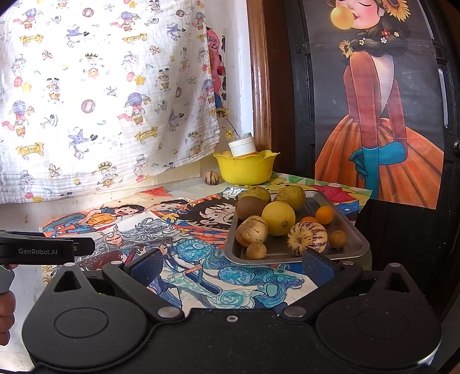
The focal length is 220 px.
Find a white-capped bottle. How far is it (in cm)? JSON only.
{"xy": [242, 146], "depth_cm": 65.6}
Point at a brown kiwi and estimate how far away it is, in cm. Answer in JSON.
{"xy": [251, 208], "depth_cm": 37.9}
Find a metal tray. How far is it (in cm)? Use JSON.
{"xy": [356, 244], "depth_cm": 26.9}
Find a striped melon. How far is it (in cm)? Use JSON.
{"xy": [307, 238], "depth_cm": 25.2}
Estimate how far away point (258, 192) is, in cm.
44.5
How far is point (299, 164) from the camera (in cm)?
96.6
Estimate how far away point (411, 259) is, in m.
0.684
